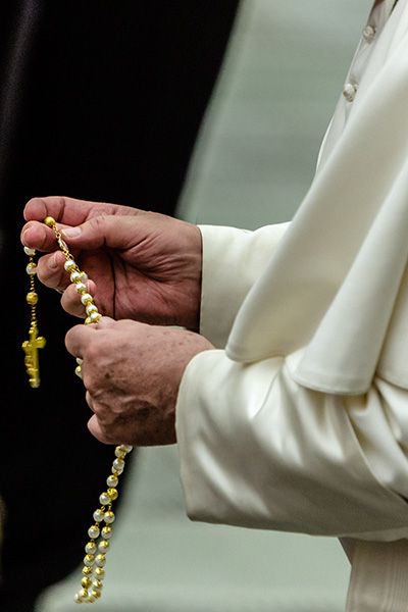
What's the camera depth reading for the gold crucifix? Use cm.
112.0 centimetres
Would you say the surface at (x=304, y=234) or the surface at (x=33, y=221) is farther from the camera?
the surface at (x=33, y=221)
For this photo, is the surface at (x=165, y=36) or the surface at (x=383, y=290) closer to the camera?
the surface at (x=383, y=290)
How far is the gold crucifix at (x=33, y=355) located from the surface at (x=304, y=234)? Use cm.
36.7 centimetres
